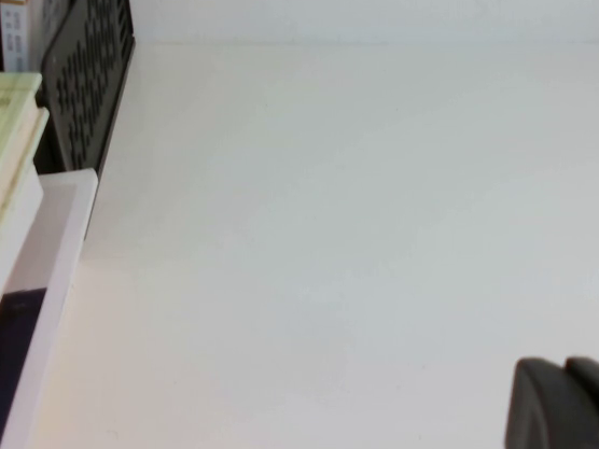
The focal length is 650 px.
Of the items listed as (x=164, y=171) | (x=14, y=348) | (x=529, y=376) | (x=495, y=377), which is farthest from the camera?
(x=164, y=171)

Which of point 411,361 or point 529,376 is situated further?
point 411,361

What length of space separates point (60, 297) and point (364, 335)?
143mm

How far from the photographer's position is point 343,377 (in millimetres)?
304

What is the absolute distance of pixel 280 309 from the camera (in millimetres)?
334

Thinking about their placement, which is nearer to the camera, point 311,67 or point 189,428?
point 189,428

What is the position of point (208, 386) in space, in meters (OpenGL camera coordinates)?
(-0.041, -0.074, -0.297)

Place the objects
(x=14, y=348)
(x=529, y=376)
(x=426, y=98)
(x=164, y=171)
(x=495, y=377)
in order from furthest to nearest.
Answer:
(x=426, y=98) > (x=164, y=171) > (x=495, y=377) > (x=14, y=348) > (x=529, y=376)

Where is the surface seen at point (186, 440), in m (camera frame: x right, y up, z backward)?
(-0.047, -0.091, -0.276)

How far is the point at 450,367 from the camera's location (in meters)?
0.312

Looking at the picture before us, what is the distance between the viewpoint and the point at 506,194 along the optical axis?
41.6cm

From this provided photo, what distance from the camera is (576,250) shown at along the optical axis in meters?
0.379

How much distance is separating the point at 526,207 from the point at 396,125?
114 millimetres

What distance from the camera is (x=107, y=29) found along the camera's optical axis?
0.455 metres

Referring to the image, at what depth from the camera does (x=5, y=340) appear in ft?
0.827

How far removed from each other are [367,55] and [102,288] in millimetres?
319

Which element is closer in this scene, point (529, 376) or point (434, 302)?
point (529, 376)

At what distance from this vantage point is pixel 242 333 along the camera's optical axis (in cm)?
32.1

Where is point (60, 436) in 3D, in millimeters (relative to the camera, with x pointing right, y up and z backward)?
(-100, -89, -275)

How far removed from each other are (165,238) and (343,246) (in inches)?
3.99

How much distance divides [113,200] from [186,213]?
4.6cm

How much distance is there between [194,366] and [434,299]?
129mm

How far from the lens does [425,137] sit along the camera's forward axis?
0.463 metres
